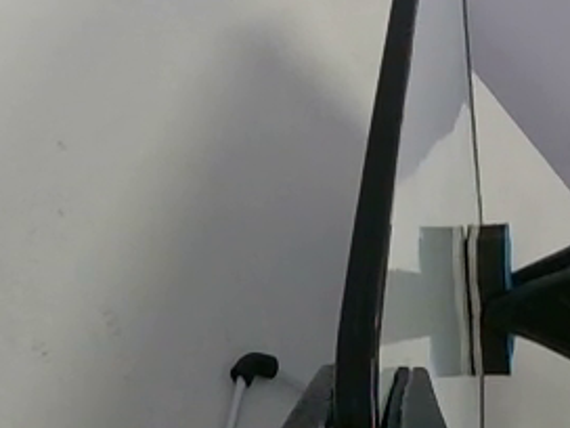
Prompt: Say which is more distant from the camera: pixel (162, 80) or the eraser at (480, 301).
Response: pixel (162, 80)

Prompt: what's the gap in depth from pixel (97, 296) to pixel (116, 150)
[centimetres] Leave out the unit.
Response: 6

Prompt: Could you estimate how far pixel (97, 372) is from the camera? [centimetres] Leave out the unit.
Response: 34

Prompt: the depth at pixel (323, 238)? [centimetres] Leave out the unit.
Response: 49

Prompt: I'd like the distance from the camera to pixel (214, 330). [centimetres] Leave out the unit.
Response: 39

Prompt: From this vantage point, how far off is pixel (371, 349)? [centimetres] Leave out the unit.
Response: 12

